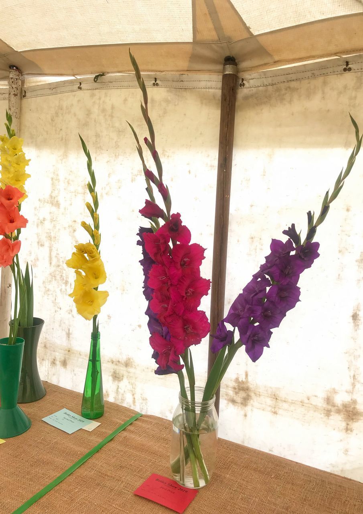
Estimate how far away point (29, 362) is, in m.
1.22
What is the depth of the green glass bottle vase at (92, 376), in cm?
114.3
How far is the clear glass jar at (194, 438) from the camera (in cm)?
83.0
